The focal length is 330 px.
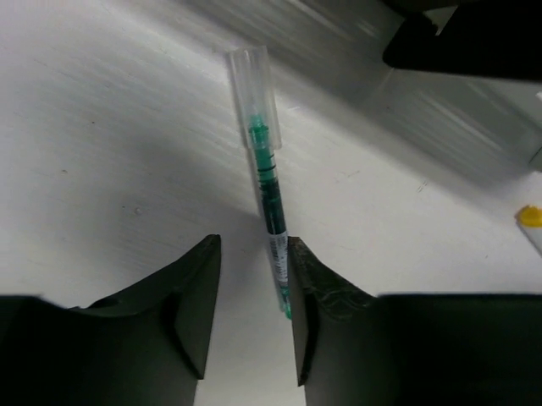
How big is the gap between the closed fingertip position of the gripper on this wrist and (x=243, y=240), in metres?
0.02

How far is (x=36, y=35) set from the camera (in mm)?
119

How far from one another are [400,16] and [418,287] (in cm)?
15.0

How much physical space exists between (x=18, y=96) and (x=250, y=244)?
116 millimetres

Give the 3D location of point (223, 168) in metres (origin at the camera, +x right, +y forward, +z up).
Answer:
(-0.019, 0.152, 0.017)

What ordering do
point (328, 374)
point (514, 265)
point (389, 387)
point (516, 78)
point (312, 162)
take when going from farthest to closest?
point (514, 265) → point (312, 162) → point (516, 78) → point (328, 374) → point (389, 387)

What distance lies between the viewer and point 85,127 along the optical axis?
13.5 cm

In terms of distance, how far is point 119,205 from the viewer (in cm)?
15.1

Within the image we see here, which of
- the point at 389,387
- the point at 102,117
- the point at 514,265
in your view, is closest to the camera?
the point at 389,387

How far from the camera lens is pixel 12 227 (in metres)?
0.15

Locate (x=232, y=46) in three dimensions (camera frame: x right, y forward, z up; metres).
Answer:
(-0.013, 0.131, 0.064)

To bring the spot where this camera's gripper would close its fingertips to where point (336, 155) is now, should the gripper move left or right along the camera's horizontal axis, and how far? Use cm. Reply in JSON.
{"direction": "right", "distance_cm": 4.0}

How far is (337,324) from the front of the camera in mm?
46

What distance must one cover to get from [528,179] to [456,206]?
4.4 centimetres

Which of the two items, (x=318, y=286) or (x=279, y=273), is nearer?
(x=318, y=286)

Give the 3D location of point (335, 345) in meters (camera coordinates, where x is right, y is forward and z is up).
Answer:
(0.011, 0.050, -0.021)

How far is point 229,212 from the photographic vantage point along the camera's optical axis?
16.1cm

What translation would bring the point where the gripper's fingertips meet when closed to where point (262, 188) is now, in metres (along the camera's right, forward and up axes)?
(0.004, 0.004, 0.025)

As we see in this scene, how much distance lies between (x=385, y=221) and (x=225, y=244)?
8.6 cm

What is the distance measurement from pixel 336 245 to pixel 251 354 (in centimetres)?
8.8

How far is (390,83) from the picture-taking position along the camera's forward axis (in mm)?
148

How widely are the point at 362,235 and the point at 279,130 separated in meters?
0.07

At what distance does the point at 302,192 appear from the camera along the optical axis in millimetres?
163

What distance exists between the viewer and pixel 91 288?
0.546 feet

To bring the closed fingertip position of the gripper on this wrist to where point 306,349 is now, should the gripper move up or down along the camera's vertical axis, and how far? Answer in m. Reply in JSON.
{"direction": "down", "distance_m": 0.020}

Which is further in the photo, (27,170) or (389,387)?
(27,170)
